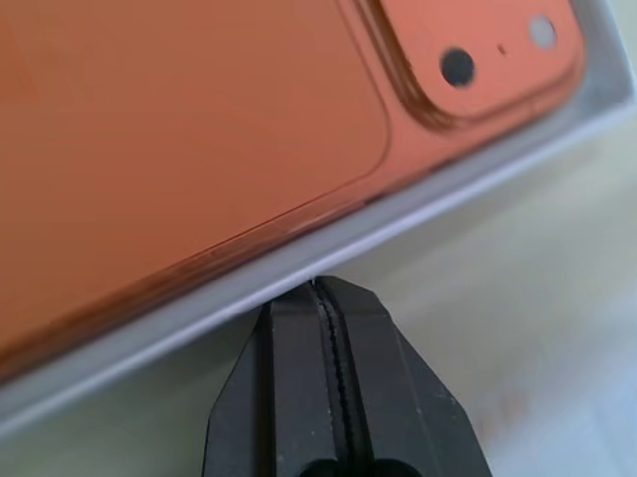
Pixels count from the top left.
How far away from the viewer does the spot at (96,363) sit?
(A) 7.4 centimetres
(B) 12.8 centimetres
(A)

Estimate the distance from the camera to the spot at (442,169).
(A) 39.1 centimetres
(B) 9.3 centimetres
(C) 19.0 centimetres
(B)

Which one's nearer, the spot at (374,74) or the spot at (292,373)?
(A) the spot at (374,74)
(B) the spot at (292,373)
(B)

Say the depth of the spot at (282,18).
(A) 70.0 centimetres
(B) 8.3 centimetres
(C) 16.8 centimetres
(D) 34.3 centimetres
(B)

Depth reading at the spot at (233,194)?
(A) 5.1 centimetres
(B) 7.9 centimetres
(B)

